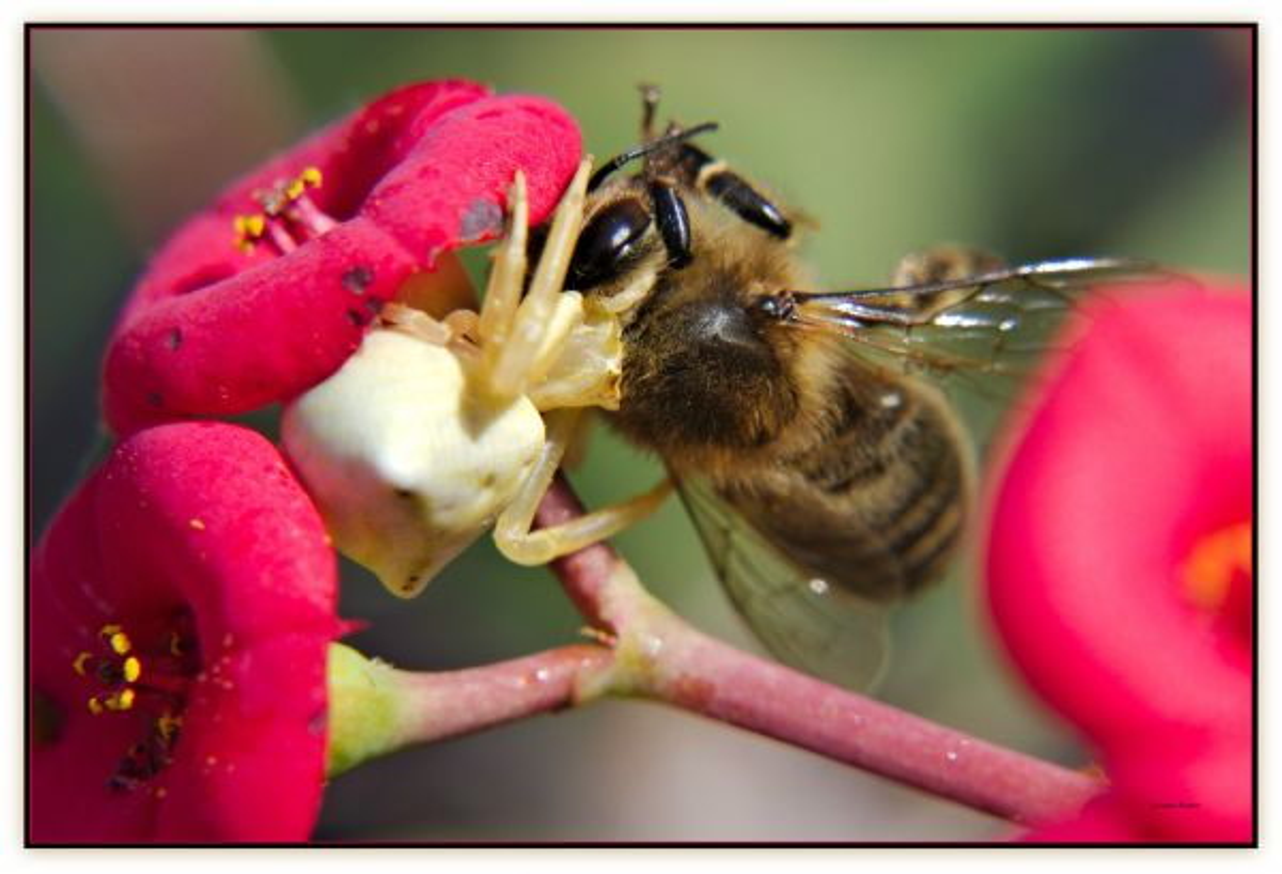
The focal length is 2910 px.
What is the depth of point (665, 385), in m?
0.065
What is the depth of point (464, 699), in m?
0.064
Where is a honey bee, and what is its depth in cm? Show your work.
Location: (802, 392)
Opposite edges: (644, 88), (926, 584)
Size in the image = sqrt((926 - 644)**2 + (584 - 88)**2) = 571 px
Real size ~ 1.3 cm
Depth = focal length * real size / size in the image = 2910 * 1.3 / 571 = 6.6 cm
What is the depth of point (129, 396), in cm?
6.3
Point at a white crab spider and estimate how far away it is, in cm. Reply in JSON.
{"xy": [466, 417], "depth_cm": 6.1}
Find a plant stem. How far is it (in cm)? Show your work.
Location: (795, 697)
Opposite edges: (556, 573), (1069, 817)
Size in the image = sqrt((1069 - 556)**2 + (817 - 573)**2) = 568 px
Real size ~ 1.3 cm
Depth = focal length * real size / size in the image = 2910 * 1.3 / 568 = 6.7 cm
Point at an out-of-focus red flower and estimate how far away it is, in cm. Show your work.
Location: (1142, 560)
Opposite edges: (1133, 291), (1146, 838)
Size in the image = sqrt((1146 - 1133)**2 + (838 - 291)**2) = 547 px
Real size ~ 1.2 cm
Depth = focal length * real size / size in the image = 2910 * 1.2 / 547 = 6.4 cm
